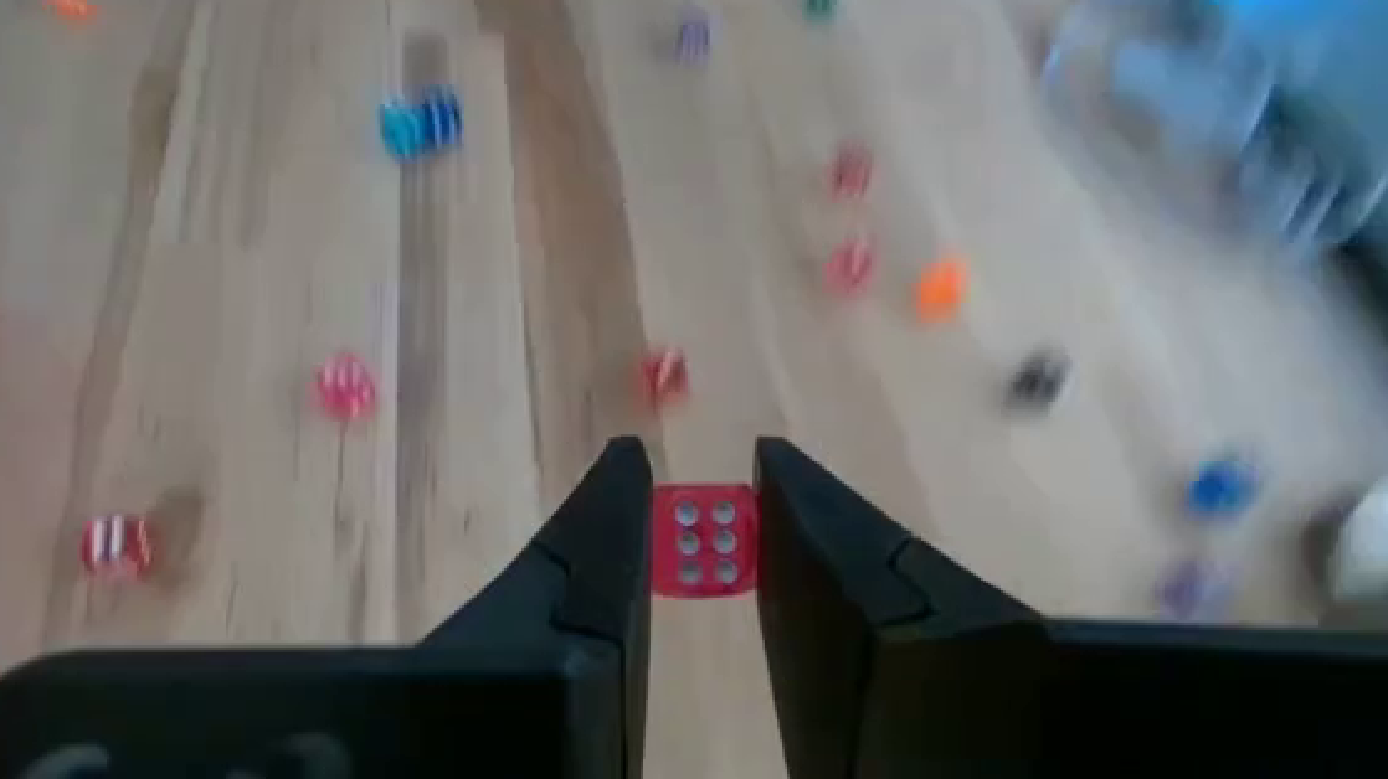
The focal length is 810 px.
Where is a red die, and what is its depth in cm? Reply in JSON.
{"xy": [706, 514], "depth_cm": 9.7}
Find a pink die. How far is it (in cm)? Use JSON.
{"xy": [346, 390], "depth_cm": 26.8}
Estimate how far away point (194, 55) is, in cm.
33.8
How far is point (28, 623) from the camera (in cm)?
22.1
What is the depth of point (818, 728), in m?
0.07
